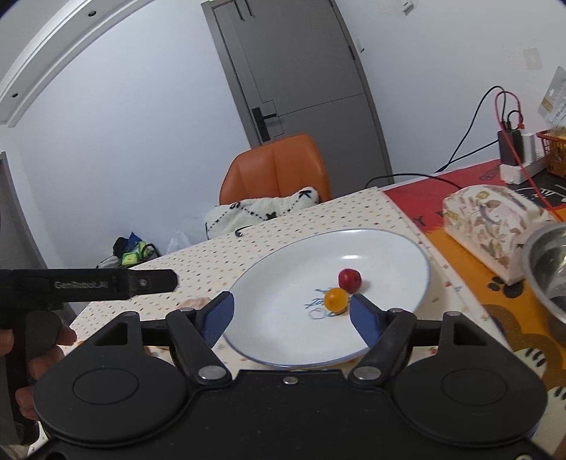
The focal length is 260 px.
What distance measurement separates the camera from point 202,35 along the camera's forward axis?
139.4 cm

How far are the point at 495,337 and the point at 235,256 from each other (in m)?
0.426

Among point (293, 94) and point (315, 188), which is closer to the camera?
point (315, 188)

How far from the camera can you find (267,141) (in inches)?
66.97

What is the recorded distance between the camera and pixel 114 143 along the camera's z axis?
1.647 meters

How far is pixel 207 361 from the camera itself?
0.061m

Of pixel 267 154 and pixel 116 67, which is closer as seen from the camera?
pixel 267 154

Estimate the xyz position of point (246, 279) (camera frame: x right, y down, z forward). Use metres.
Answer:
(-0.053, 0.054, 0.307)

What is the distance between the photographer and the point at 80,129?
1567 millimetres

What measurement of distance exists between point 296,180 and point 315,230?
1.830 ft

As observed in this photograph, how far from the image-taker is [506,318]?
16.1cm

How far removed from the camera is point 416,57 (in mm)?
856

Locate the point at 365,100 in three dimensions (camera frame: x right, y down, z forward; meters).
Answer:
(0.511, -0.915, 1.600)

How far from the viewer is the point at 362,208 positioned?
492 millimetres

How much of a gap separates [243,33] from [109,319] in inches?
71.99

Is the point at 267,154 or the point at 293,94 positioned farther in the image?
the point at 293,94

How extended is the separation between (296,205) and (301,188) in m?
0.117
